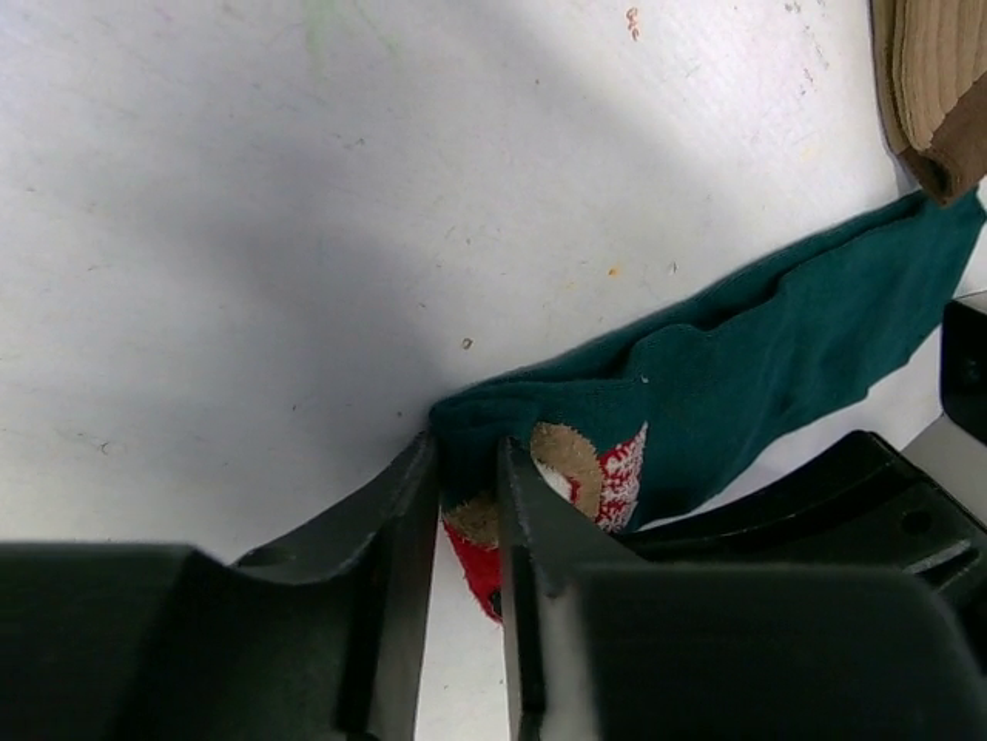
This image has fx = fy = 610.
Taking error as where the robot ended minus where it should be, in image x increasing rightward: if it should be at the dark teal fabric sock at (x=676, y=397) but ended at the brown sock at (x=930, y=42), is the error negative or positive? Positive.
If a caption for this image read 'the dark teal fabric sock at (x=676, y=397) is on the right, the brown sock at (x=930, y=42) is on the left', would the caption contain an error? Yes.
Suppose you tipped the photo onto its side so its top edge faced right. Which of the dark teal fabric sock at (x=676, y=397) or the brown sock at (x=930, y=42) would sit nearer the right edge? The brown sock.
